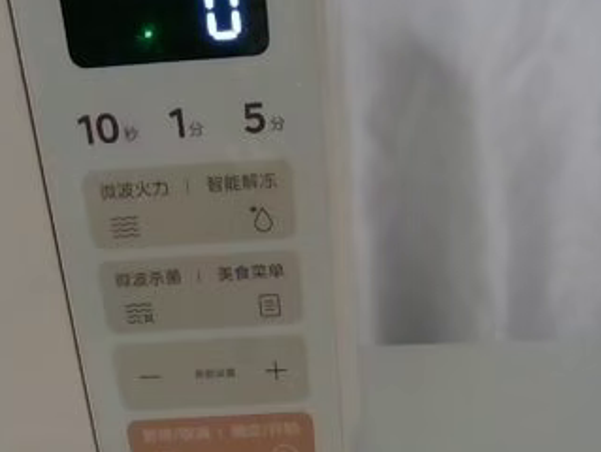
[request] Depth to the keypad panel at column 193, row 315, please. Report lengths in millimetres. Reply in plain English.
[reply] Seen from the camera, the keypad panel at column 193, row 315 lies at a depth of 218 millimetres.
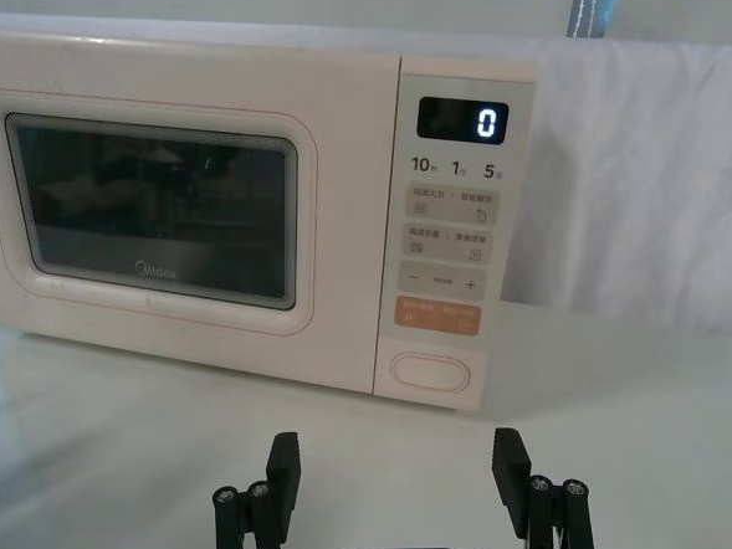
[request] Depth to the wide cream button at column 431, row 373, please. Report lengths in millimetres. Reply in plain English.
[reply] Seen from the camera, the wide cream button at column 431, row 373 lies at a depth of 356 millimetres.
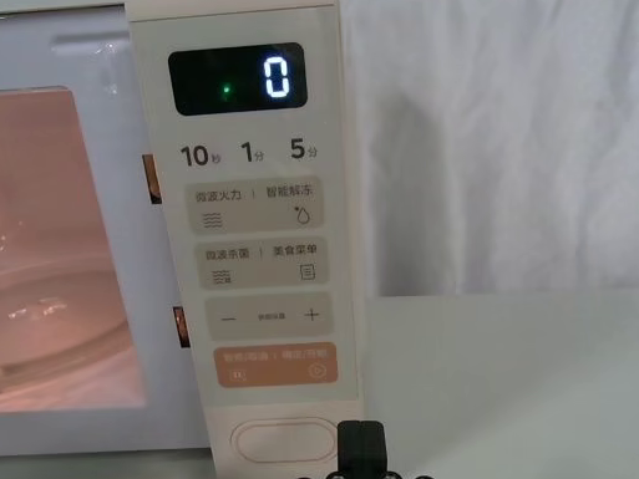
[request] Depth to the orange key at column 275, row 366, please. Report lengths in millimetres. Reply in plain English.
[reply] Seen from the camera, the orange key at column 275, row 366 lies at a depth of 234 millimetres.
